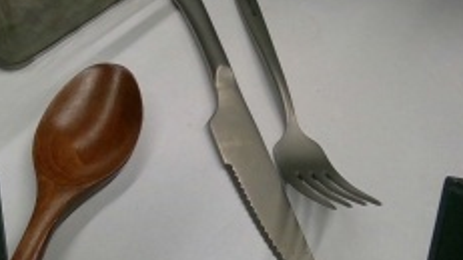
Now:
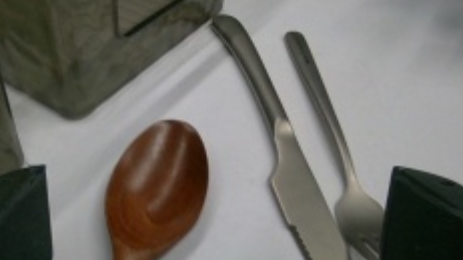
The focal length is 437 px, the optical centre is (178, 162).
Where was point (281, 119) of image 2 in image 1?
[223, 66]
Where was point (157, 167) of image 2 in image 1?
[88, 107]
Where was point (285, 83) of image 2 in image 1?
[232, 34]
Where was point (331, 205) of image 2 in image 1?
[270, 146]
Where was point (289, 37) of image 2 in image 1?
out of view
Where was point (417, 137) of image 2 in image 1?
[361, 83]
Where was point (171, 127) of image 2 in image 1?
[104, 69]
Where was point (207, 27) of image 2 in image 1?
out of view
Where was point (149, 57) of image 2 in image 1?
[91, 9]
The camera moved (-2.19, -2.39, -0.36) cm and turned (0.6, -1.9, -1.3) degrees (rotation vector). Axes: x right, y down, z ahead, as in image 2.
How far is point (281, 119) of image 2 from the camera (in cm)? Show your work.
In image 1: (223, 66)
Lens distortion: small
Without the rotation = (223, 66) rotated by (-0.6, 1.9, 1.3) degrees = (240, 72)
Disparity in y = 72 − 119 = -47 px
Pixels from centre = 72 − 162 = -90 px
Depth = (focal length × move down − pixels from centre × move ahead) ÷ disparity = (437 × (-2.39) − (-90) × (-0.36)) ÷ (-47) = (-1044.43 − 32.4) ÷ (-47) = -1076.83 ÷ (-47) = 22.9 cm
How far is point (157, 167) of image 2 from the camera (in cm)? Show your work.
In image 1: (88, 107)
Lens distortion: small
Without the rotation = (88, 107) rotated by (-0.6, 1.9, 1.3) degrees = (104, 110)
Disparity in y = 110 − 167 = -57 px
Pixels from centre = 110 − 162 = -52 px
Depth = (focal length × move down − pixels from centre × move ahead) ÷ disparity = (437 × (-2.39) − (-52) × (-0.36)) ÷ (-57) = (-1044.43 − 18.72) ÷ (-57) = -1063.15 ÷ (-57) = 18.7 cm
